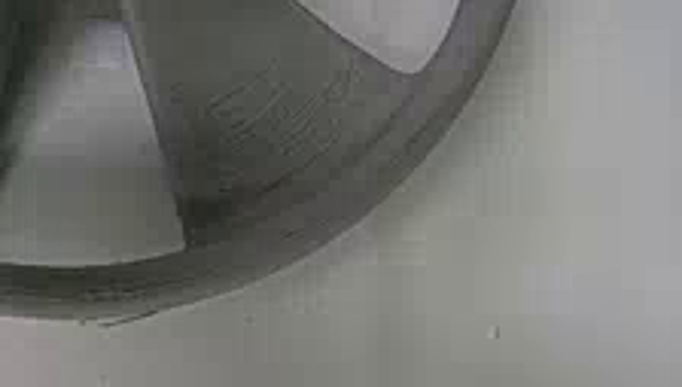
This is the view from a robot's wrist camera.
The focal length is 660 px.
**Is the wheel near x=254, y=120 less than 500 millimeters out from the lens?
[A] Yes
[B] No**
A

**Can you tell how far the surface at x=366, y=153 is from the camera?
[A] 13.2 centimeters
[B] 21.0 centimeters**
B

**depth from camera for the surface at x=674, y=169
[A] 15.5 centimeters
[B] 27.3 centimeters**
B

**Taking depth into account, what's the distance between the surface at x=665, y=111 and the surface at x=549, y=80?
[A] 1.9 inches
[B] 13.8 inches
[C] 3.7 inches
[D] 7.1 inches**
A

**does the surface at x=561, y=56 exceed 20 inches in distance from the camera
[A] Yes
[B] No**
B

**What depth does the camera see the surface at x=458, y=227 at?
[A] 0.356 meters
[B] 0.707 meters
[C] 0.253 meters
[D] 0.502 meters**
C

